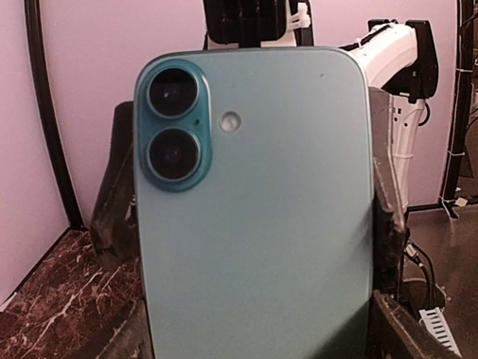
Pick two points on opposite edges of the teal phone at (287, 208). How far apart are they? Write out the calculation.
Real size ≈ 6.7 cm
Endpoints: (137, 211), (370, 207)
Apparent size = √((370 - 137)² + (211 - 207)²) = 233 px
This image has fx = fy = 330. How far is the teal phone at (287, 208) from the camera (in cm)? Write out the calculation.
Distance = focal length · real size / apparent size = 330 · 6.7 / 233 = 9.5 cm
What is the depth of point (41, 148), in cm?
71.2
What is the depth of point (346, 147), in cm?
9.0
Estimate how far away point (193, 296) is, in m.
0.087
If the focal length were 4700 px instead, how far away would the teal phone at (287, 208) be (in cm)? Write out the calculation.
Distance = focal length · real size / apparent size = 4700 · 6.7 / 233 = 135.2 cm
